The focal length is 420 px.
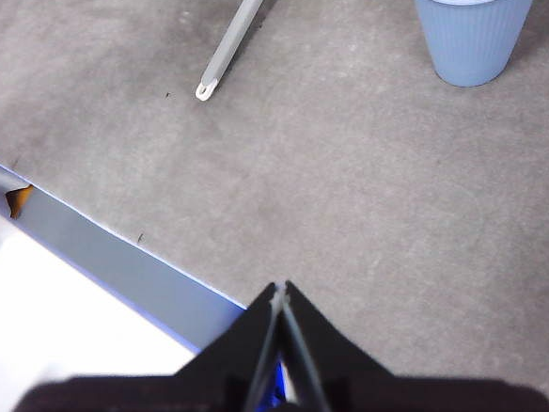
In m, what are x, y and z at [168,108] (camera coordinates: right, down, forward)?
(-0.111, -0.103, 0.450)

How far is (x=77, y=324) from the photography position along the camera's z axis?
0.404 metres

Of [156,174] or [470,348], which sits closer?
[470,348]

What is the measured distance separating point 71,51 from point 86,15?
0.053m

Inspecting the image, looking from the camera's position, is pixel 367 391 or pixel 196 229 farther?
pixel 196 229

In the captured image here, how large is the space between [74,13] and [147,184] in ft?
0.971

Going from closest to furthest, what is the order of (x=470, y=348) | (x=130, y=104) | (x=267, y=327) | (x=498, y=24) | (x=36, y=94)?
(x=267, y=327) < (x=498, y=24) < (x=470, y=348) < (x=130, y=104) < (x=36, y=94)

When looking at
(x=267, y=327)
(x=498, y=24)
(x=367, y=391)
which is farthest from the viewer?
(x=498, y=24)

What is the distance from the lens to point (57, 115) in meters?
0.509

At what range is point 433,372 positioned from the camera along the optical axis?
0.286 meters

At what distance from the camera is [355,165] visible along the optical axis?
1.164 feet

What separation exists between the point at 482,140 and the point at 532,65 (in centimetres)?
7.1

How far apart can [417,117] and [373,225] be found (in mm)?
98

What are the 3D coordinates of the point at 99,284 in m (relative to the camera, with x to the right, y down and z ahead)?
(-0.170, 0.076, 0.414)

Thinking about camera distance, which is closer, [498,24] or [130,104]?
[498,24]

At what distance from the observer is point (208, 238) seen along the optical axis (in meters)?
0.383

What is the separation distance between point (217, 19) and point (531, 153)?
33.8 centimetres

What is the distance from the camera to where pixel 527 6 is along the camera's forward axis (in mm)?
262

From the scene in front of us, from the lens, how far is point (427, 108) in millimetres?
348

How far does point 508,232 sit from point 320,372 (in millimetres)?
267

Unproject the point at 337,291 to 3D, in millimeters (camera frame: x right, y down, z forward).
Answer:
(49, 66, 327)

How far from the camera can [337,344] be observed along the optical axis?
0.300 ft

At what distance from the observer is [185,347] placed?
359mm
